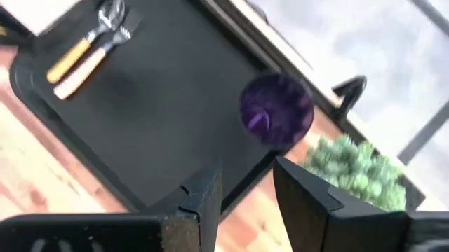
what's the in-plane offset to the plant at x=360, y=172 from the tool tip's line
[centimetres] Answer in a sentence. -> Shift it 16.1 centimeters to the right and 10.5 centimeters down.
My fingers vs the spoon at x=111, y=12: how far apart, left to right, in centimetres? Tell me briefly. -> Best guess: 23.1 centimeters to the left.
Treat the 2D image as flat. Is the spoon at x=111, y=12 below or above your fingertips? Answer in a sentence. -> The spoon at x=111, y=12 appears above the fingertips in the 2D image.
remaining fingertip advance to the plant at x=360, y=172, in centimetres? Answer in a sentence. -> It's 16.1 centimeters.
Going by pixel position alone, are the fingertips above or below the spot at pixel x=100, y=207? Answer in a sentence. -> The fingertips appear above the spot at pixel x=100, y=207 in the picture.
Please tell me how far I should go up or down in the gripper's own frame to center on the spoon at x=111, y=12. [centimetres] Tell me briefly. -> Approximately 10.6 centimeters up.
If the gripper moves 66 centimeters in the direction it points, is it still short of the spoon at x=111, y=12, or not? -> no
